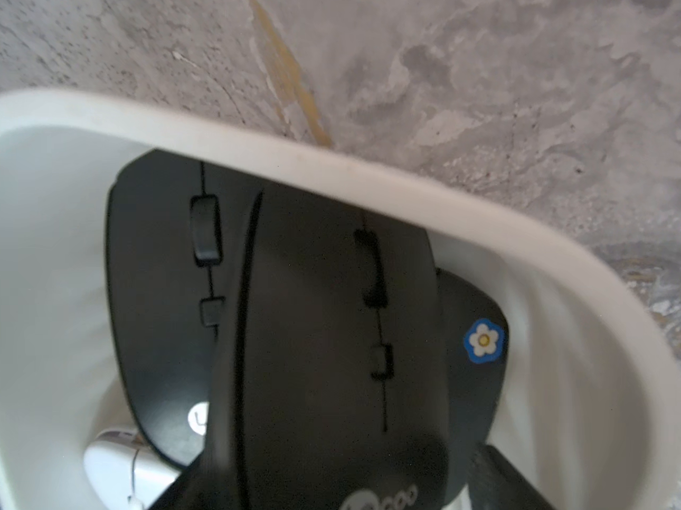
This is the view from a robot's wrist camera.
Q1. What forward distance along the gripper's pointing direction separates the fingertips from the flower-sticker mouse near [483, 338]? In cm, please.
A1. 2.7

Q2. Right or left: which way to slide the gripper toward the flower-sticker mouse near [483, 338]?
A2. right

